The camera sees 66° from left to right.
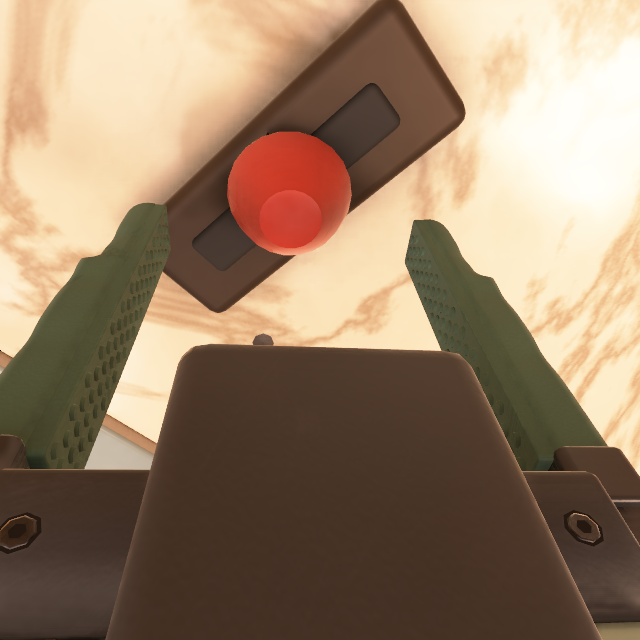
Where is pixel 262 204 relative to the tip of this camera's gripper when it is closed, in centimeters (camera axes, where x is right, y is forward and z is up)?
(-0.8, -1.4, 0.7)

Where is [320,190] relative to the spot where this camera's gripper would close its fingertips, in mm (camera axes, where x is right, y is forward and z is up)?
(10, -12, 12)

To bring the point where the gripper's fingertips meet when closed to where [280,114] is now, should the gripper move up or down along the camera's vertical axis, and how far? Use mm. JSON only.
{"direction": "up", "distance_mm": 41}

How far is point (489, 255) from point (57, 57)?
0.612 feet

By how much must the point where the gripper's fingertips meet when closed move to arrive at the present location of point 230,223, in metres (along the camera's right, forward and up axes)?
(-0.024, 0.018, 0.007)

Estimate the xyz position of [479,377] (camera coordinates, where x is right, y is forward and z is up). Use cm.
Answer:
(3.6, 10.9, -1.3)

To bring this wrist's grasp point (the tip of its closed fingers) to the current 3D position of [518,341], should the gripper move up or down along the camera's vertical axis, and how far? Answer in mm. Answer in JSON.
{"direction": "down", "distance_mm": 34}

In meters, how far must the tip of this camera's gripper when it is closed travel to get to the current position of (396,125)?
0.05

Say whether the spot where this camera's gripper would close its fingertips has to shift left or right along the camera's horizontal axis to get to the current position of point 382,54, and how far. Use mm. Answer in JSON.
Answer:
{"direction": "right", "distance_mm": 30}

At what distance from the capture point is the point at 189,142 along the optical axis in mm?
186

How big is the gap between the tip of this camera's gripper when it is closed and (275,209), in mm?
15

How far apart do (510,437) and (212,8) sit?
16.0 cm

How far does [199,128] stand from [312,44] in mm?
51

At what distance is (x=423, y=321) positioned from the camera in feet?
0.80

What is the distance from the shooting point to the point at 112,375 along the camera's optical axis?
108mm

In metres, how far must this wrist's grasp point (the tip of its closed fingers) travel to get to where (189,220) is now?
0.04

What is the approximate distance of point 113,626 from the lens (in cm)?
2.9

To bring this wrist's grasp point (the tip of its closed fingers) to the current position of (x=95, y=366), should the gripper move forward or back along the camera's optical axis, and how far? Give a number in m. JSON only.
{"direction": "back", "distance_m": 0.069}

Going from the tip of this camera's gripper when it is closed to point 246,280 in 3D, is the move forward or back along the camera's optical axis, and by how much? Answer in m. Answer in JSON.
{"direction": "forward", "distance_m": 0.036}

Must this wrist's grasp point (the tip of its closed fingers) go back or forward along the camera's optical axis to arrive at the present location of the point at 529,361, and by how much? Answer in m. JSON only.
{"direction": "back", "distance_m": 0.061}
